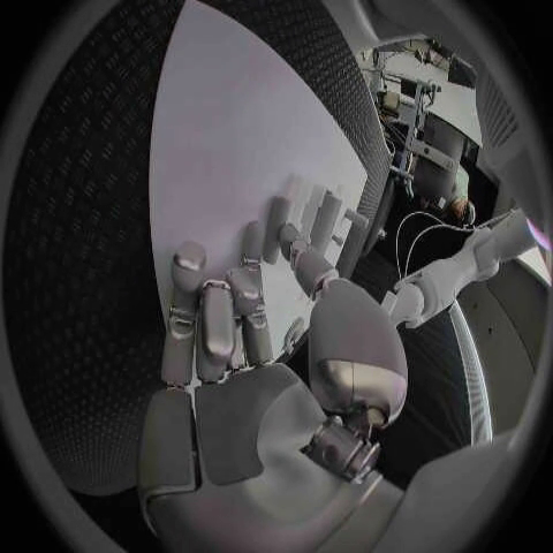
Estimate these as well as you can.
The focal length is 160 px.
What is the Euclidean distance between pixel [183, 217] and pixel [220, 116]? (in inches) 2.1in
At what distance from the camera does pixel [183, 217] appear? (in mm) 82mm
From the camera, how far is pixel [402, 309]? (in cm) 30.6cm
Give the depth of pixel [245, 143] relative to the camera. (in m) 0.087m
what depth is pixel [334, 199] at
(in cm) 15.0cm
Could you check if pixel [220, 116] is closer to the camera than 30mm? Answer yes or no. no
